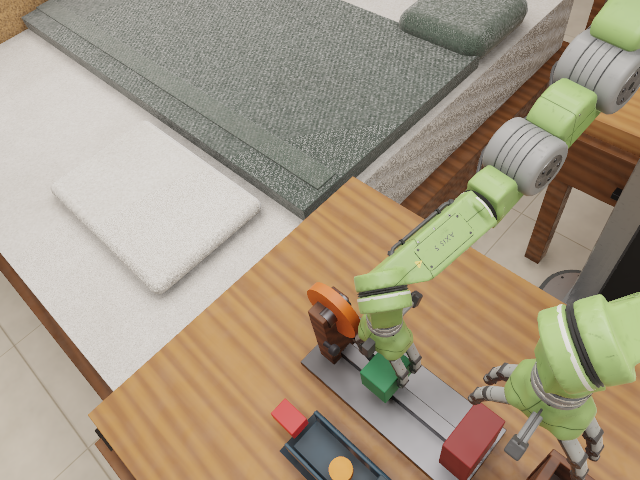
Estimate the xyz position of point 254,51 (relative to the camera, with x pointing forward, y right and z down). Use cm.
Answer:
(193.9, -24.4, -70.3)

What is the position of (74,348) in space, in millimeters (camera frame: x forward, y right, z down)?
(1675, -791, 349)

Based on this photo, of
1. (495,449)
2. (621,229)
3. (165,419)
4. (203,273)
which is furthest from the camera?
(203,273)

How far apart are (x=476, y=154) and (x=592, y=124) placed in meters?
0.55

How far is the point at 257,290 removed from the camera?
4.029ft

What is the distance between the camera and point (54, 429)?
1893 mm

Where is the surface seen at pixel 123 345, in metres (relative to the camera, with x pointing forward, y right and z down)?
(1.349, -0.510, 0.274)

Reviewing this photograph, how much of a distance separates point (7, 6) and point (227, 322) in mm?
1982

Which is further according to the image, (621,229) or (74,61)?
(74,61)

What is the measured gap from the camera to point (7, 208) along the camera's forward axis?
5.583ft

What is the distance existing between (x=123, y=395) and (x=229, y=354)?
240 millimetres

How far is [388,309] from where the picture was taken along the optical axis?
739mm

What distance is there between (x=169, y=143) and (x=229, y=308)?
0.75 meters

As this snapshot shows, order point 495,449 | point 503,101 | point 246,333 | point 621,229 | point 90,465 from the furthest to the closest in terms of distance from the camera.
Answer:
point 503,101, point 90,465, point 621,229, point 246,333, point 495,449

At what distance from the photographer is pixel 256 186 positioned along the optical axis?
1.60m

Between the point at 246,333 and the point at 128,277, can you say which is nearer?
the point at 246,333

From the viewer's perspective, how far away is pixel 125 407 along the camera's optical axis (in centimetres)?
110.1

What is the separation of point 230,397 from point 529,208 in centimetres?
160.3

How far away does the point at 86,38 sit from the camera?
7.001 feet

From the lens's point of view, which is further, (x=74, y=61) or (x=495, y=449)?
(x=74, y=61)

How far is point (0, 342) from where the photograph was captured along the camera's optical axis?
84.30 inches

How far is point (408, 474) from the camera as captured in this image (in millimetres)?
955

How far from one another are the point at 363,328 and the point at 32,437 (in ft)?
5.25
